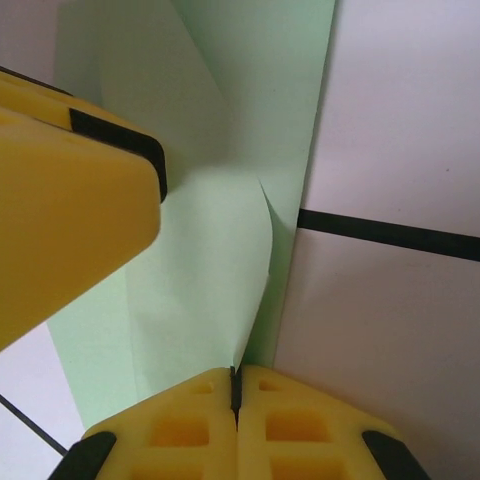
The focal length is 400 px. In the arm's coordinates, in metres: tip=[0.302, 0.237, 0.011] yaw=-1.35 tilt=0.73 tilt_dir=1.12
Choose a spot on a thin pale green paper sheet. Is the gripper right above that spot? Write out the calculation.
Thin pale green paper sheet: at (239, 127)
Going straight down, the gripper lands at: (244, 385)
Offset right in the image ≈ 0.001 m
Offset up in the image ≈ 0.061 m
Image right, in the arm's axes = (cos(yaw), sin(yaw)) = (cos(-1.35), sin(-1.35)) = (0.219, -0.976)
Image up, in the arm's axes = (-sin(yaw), cos(yaw)) = (0.976, 0.219)
Move = offset right × image right + offset up × image up = 0.001 × (0.219, -0.976) + 0.061 × (0.976, 0.219) = (0.060, 0.012) m
Goal = tip + move = (0.302, 0.237) + (0.060, 0.012) = (0.362, 0.249) m
Distance to move = √(0.060² + 0.012²) = 0.061 m
Lined up (within 0.02 m)? 0.061 ≥ 0.02, so no
